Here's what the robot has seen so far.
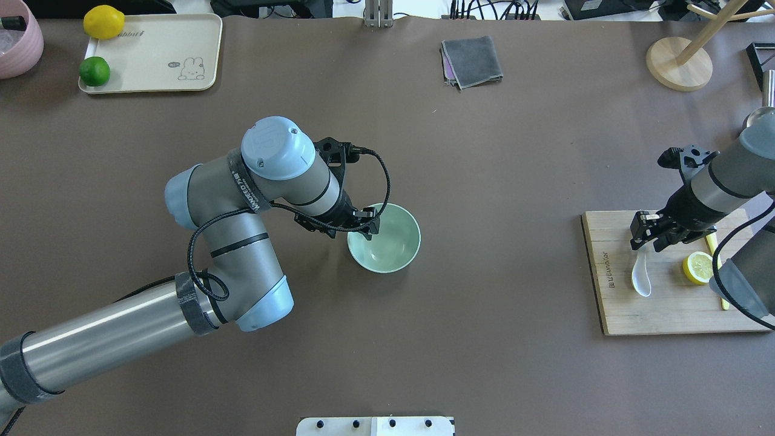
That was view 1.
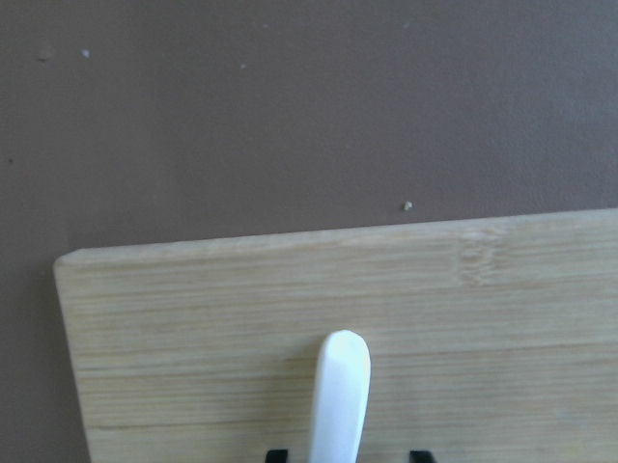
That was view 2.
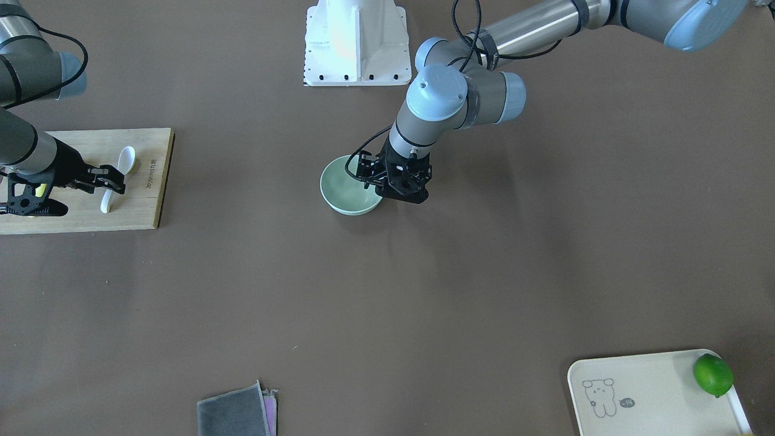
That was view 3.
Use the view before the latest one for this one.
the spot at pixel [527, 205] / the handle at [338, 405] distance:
9 cm.
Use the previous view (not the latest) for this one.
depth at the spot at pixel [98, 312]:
16 cm.
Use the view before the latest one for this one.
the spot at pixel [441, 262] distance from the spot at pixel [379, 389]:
5 cm.
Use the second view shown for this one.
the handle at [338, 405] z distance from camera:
14 cm.
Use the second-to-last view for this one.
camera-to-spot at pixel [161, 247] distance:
16 cm.
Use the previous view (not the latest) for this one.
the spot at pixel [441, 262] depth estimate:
14 cm.
